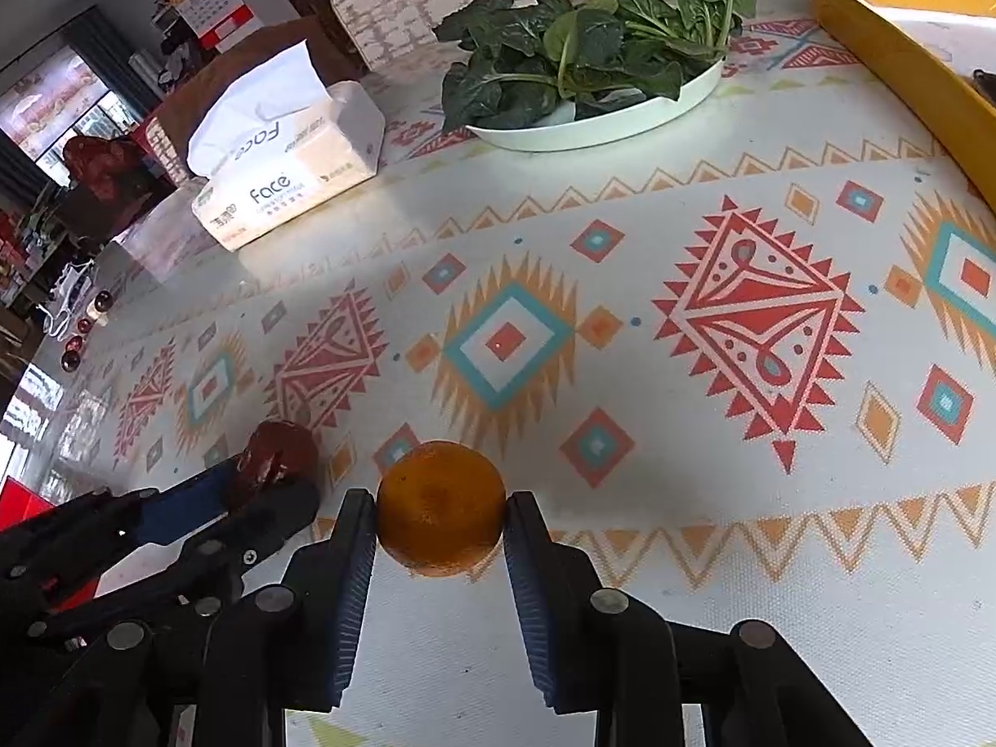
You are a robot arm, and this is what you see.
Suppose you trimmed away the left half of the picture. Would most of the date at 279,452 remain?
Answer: no
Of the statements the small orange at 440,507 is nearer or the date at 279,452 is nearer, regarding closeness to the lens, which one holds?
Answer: the small orange is nearer
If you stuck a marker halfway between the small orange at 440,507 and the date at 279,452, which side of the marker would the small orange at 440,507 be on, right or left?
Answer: right
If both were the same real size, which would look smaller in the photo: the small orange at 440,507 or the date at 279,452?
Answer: the date
